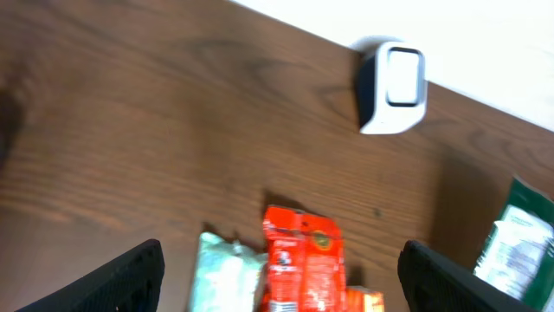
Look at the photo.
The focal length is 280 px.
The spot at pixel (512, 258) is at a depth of 0.34 metres.
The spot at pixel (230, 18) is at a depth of 0.42 metres.
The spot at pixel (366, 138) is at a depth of 0.45 metres.
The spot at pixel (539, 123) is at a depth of 0.62 metres.
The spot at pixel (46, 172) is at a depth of 0.30 metres.
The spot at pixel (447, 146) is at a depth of 0.51 metres.
